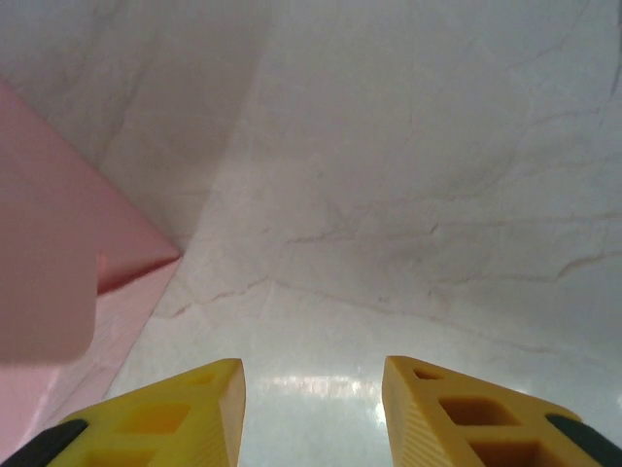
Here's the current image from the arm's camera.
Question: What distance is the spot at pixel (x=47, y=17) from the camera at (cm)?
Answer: 17 centimeters

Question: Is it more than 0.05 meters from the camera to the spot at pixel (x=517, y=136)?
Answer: yep

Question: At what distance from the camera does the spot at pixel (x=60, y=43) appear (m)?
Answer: 0.17 meters

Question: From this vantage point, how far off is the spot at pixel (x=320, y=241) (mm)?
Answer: 129 millimeters

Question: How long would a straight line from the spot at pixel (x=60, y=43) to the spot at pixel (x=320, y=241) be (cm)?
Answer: 15 centimeters

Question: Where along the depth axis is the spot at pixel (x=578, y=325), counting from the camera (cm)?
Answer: 10 centimeters

